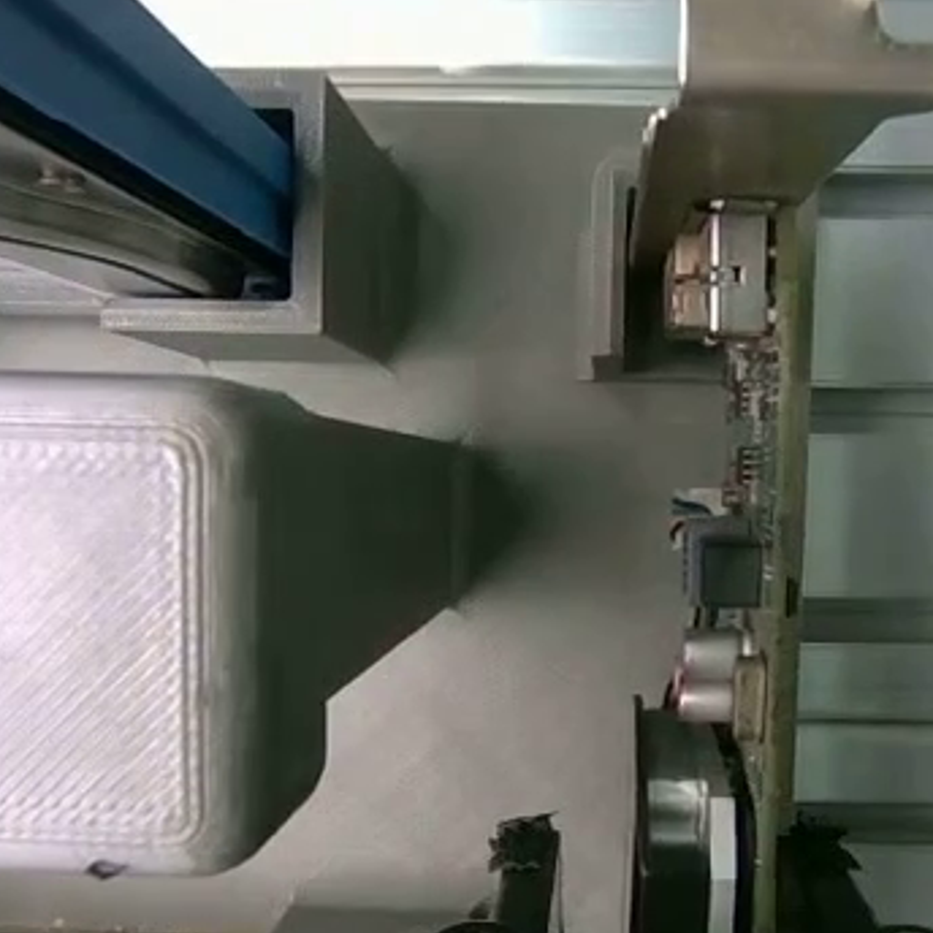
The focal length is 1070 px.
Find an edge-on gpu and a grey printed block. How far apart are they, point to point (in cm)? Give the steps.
Edge-on gpu: at (747, 573), depth ≈ 12.4 cm
Grey printed block: at (4, 617), depth ≈ 5.7 cm
Difference in the image plane ≈ 4.8 cm
Depth difference = 12.4 - 5.7 = 6.7 cm
Straight-line distance = sqrt(difference in the image plane^2 + depth difference^2) = sqrt(4.8^2 + 6.7^2) = 8.2 cm
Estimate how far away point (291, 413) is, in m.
0.067
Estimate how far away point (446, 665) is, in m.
0.199
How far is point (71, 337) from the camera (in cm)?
19.4
